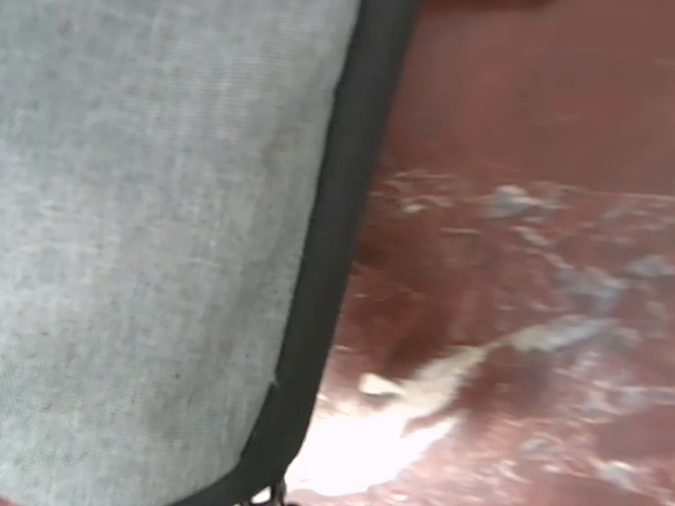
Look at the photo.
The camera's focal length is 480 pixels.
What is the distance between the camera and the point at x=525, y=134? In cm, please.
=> approx. 11.8 cm
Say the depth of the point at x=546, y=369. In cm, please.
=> approx. 12.6 cm
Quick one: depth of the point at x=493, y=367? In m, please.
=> approx. 0.128 m
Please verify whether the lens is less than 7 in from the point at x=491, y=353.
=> yes
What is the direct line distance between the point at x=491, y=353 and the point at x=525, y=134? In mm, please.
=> approx. 50 mm
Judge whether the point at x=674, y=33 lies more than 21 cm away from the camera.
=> no
